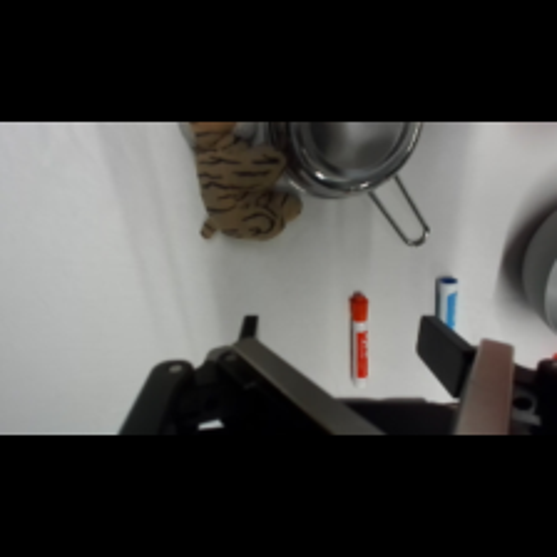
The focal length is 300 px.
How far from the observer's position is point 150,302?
0.339 meters

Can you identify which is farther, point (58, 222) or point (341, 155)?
point (58, 222)

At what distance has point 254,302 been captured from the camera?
1.122 feet

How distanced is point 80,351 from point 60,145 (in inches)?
9.08

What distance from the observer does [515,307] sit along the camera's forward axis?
1.158ft

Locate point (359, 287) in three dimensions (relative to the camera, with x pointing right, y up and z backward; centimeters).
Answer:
(8.9, -0.6, -33.8)

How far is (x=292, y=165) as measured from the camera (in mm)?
245

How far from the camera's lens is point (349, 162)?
0.773 feet

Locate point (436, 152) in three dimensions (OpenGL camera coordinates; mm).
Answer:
(148, 123, -284)

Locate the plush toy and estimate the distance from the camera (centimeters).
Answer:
(242, 187), 23.2 centimeters

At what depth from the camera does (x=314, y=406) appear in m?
0.079

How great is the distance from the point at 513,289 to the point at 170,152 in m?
0.396

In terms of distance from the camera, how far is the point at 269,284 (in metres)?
0.334

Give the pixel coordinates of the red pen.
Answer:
(359, 336)

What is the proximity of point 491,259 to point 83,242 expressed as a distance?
0.434m

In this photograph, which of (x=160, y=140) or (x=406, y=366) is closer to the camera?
(x=160, y=140)

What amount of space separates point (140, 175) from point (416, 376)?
39.6 cm

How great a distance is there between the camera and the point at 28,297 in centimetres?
33.2

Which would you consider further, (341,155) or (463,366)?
(341,155)
